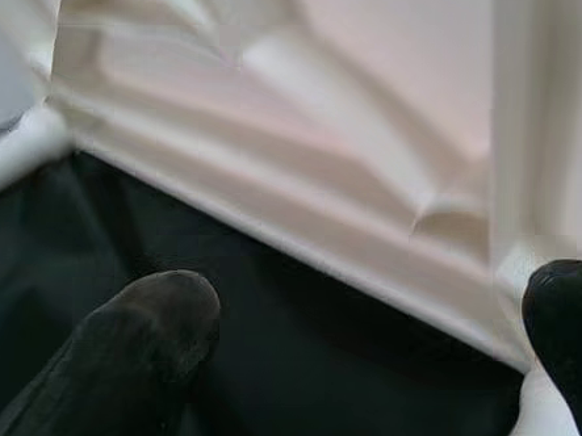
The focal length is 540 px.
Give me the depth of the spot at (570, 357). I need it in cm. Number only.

7.9

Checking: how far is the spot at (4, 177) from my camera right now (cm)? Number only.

43.1

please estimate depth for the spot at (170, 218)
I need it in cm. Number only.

35.9

